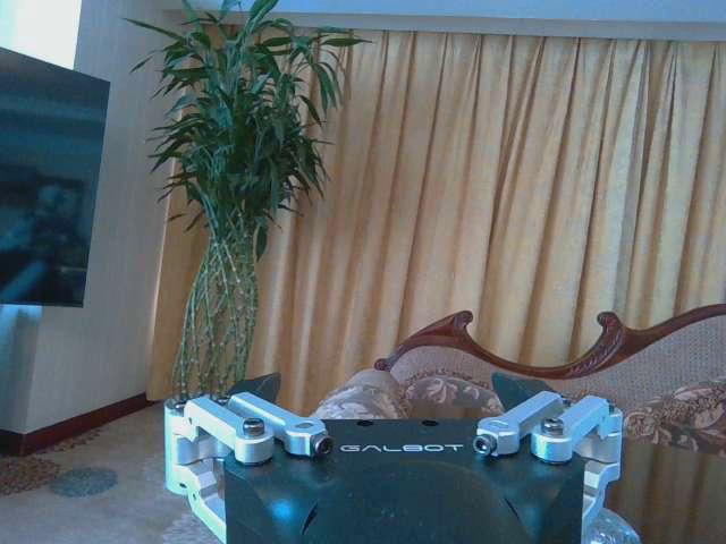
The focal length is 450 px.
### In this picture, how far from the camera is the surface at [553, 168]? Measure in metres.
2.323m

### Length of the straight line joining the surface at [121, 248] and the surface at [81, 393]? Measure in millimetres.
768mm

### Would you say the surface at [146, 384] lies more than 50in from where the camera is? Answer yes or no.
yes

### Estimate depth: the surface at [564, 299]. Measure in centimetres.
229.0cm

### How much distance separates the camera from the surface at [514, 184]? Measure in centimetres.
238.1cm

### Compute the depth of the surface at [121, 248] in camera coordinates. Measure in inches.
93.6in

